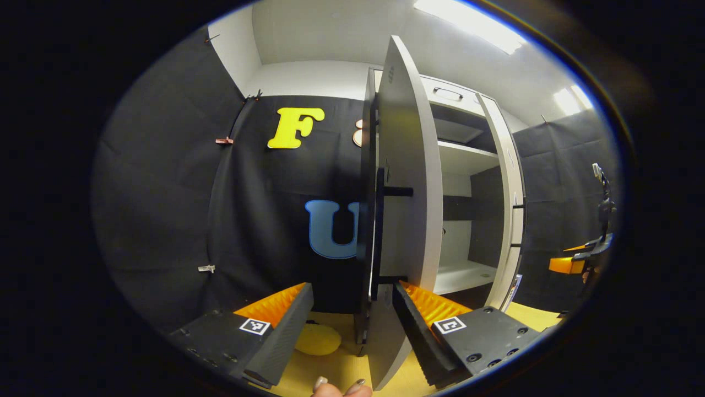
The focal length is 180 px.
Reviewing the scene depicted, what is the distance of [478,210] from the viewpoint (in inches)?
24.64

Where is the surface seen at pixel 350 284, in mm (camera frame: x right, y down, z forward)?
(-2, 478, 809)

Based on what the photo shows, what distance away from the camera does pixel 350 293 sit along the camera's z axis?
2.629 feet

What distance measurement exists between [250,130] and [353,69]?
3.336 ft

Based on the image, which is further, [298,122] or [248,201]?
[298,122]

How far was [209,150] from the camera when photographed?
58.6 cm

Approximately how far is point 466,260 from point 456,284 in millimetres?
333

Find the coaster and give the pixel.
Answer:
(317,338)

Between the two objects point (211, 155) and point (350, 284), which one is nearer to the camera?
point (211, 155)

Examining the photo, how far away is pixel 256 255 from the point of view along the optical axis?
73.9cm

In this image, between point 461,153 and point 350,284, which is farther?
point 350,284

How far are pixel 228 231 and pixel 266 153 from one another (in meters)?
0.49

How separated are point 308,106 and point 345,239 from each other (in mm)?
900

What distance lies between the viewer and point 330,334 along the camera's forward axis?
0.46 meters

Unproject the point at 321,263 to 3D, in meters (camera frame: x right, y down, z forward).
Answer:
(-0.143, 0.346, 0.816)

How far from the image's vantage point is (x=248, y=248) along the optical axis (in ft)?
2.39

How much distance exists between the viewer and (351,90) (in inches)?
39.09

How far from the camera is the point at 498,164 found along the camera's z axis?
18.72 inches
